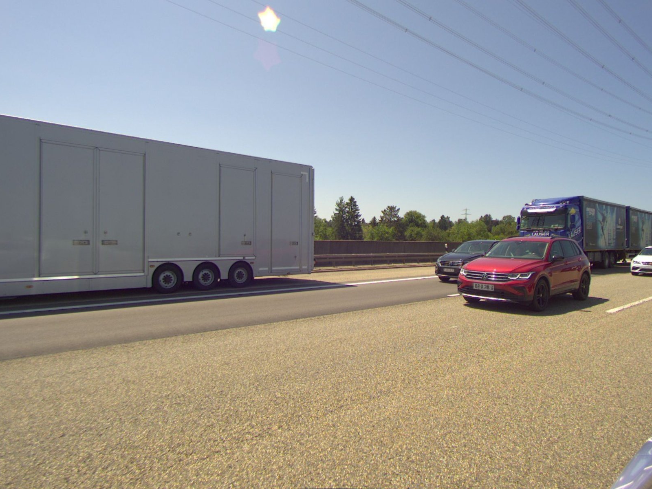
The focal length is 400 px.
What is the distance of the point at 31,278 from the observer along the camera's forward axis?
367 inches

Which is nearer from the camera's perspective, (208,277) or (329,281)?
(208,277)

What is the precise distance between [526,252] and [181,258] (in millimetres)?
9434

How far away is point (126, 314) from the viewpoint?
7.92 metres

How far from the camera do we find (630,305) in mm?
9331

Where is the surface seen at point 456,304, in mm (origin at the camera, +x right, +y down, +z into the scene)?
(3068, 1365, 9466)

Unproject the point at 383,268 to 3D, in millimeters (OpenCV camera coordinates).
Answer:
(2962, 1193, 20733)

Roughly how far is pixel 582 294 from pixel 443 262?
16.1ft

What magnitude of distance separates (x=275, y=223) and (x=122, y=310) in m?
5.86

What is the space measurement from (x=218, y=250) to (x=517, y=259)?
8134mm

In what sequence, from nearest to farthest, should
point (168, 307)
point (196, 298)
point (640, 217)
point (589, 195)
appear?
1. point (168, 307)
2. point (196, 298)
3. point (589, 195)
4. point (640, 217)

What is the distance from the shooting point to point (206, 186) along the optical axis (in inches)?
468

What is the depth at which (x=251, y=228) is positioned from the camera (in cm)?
1285

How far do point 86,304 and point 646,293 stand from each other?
588 inches

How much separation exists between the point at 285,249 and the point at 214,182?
3168 millimetres

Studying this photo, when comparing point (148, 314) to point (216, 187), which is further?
point (216, 187)

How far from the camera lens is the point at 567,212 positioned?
65.8 ft

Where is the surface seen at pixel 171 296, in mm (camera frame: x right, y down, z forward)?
(-4045, 1319, 10734)

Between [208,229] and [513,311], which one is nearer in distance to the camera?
[513,311]

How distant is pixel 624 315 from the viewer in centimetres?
810

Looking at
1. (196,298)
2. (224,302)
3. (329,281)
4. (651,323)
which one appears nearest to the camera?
(651,323)

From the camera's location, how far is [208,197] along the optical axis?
12.0 metres

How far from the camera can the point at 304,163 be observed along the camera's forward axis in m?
14.2
